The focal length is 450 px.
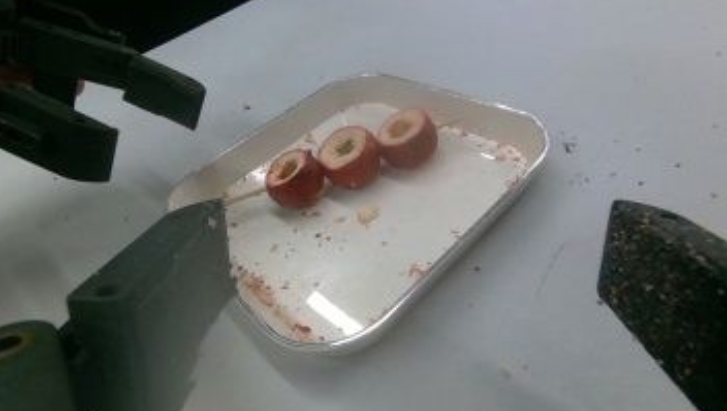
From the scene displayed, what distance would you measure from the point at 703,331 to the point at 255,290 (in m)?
0.16

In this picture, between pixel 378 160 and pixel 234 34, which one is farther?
pixel 234 34

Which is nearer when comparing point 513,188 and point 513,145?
point 513,188

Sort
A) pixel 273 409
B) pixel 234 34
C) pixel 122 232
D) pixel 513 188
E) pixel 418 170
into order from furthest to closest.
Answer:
1. pixel 234 34
2. pixel 122 232
3. pixel 418 170
4. pixel 513 188
5. pixel 273 409

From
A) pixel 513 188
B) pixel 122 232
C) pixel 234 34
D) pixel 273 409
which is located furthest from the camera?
pixel 234 34

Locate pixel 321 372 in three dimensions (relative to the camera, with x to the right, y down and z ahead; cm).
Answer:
(-1.5, 5.8, 15.9)

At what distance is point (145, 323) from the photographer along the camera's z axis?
0.06 m

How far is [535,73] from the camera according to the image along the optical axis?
0.867ft

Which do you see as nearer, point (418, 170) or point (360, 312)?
point (360, 312)

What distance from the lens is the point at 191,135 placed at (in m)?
0.32

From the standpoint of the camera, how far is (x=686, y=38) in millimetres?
251

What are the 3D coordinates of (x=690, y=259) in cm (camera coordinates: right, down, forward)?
(5.2, 0.9, 7.0)

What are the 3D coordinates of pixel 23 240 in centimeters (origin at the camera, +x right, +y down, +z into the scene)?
(-20.3, 2.1, 27.1)

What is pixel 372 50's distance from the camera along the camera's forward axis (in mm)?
347

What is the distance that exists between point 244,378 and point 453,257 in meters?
0.09

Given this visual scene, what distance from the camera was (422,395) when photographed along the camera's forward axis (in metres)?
0.14

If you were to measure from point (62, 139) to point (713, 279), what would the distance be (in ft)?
0.59

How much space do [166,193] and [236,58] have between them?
18.9 cm

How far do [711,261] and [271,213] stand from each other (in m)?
0.19

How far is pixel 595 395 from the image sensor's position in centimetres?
13.0

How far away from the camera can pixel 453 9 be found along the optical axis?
1.209 feet

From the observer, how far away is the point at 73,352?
0.204 feet
